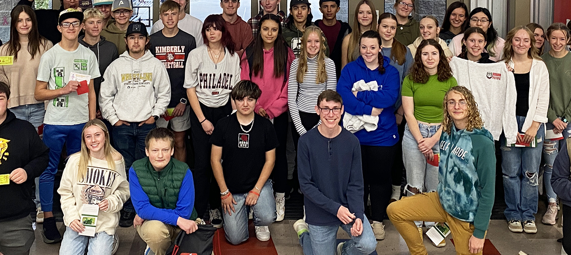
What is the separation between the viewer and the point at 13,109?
17.9ft

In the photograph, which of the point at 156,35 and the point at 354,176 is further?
the point at 156,35

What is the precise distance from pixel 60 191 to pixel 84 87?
95 cm

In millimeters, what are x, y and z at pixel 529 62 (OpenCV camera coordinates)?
(1827, -487, 5551)

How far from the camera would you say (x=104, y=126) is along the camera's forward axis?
185 inches

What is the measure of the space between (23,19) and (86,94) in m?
0.72

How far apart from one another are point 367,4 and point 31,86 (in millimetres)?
2739

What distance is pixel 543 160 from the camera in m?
5.99

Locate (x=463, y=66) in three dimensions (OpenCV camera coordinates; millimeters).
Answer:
(1334, -457, 5562)

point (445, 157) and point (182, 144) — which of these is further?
point (182, 144)

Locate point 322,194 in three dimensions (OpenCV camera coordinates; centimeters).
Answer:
(23, 42, 457)

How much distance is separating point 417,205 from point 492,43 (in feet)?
6.54

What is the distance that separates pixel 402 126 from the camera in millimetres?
6084

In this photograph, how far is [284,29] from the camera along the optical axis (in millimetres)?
6327

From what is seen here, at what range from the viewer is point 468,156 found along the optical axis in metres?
4.43

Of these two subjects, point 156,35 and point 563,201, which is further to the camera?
point 156,35

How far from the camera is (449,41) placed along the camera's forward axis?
6.25 metres

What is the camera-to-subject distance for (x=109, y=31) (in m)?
6.17

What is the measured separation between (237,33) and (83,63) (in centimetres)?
140

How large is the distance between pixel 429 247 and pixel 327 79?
56.8 inches

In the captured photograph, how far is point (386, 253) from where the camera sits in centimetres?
511
